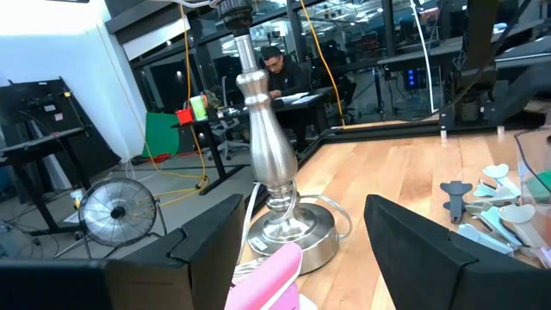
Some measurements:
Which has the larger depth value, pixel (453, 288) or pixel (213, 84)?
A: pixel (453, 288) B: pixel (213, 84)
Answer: B: pixel (213, 84)
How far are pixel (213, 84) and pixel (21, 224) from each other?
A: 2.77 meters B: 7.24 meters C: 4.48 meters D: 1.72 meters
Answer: A: 2.77 meters
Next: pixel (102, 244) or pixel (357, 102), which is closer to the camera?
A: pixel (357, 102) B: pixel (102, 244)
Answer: B: pixel (102, 244)
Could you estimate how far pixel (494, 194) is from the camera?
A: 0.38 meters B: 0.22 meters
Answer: A: 0.38 meters
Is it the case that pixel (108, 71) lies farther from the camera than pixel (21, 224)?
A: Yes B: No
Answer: A: Yes
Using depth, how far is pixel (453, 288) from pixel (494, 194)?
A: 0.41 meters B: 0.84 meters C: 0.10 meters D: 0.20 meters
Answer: A: 0.41 meters
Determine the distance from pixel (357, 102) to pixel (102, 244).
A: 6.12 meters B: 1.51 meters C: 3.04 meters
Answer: C: 3.04 meters
